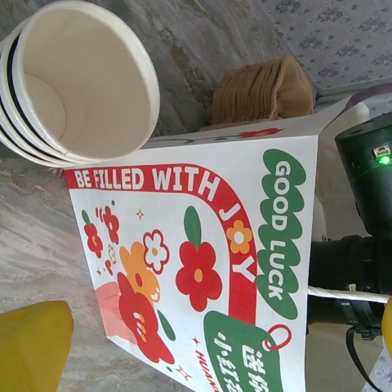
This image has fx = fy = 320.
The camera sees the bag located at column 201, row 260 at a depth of 0.22 m.
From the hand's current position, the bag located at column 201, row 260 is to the left.
